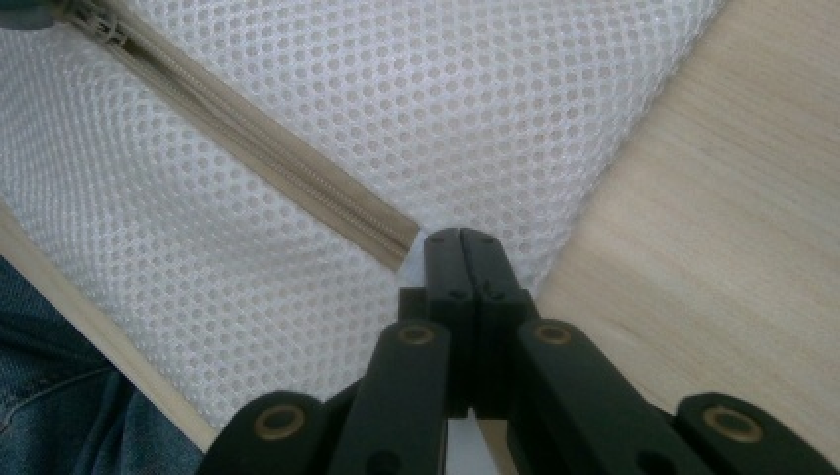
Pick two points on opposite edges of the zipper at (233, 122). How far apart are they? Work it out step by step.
True size ≈ 1.5 cm
Endpoints: (218, 143), (249, 102)
Apparent size = √((249 - 218)² + (143 - 102)²) = 51 px
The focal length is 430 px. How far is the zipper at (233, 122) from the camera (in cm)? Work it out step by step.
Distance = focal length · true size / apparent size = 430 · 1.5 / 51 = 12.6 cm
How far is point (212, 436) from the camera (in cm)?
10.8
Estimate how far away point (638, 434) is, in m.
0.048
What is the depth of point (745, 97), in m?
0.106
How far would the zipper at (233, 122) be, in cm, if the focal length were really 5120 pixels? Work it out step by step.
Distance = focal length · true size / apparent size = 5120 · 1.5 / 51 = 150.6 cm
